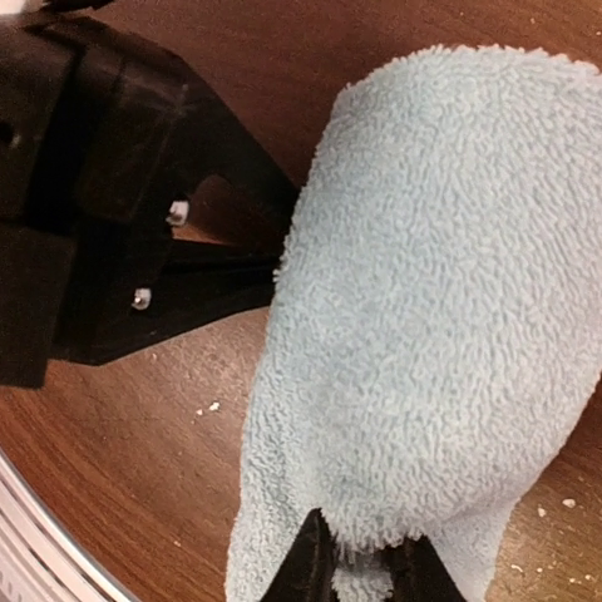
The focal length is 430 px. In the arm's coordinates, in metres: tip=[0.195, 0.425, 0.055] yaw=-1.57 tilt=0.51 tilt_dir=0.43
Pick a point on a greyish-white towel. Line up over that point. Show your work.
Greyish-white towel: at (467, 237)
Going straight down, the gripper lands at: (361, 526)
Gap right in the image ≈ 0.024 m
Gap up in the image ≈ 0.067 m
Image right, in the arm's axes = (cos(yaw), sin(yaw)) = (cos(-1.57), sin(-1.57)) = (0.001, -1.000)
Image up, in the arm's axes = (-sin(yaw), cos(yaw)) = (1.000, 0.001)
Move = gap right × image right + gap up × image up = 0.024 × (0.001, -1.000) + 0.067 × (1.000, 0.001) = (0.067, -0.024) m
Goal = tip + move = (0.195, 0.425) + (0.067, -0.024) = (0.262, 0.401) m
Distance to move = √(0.067² + (-0.024)²) = 0.071 m
Lined up before moving (within 0.02 m)? 0.071 ≥ 0.02, so no
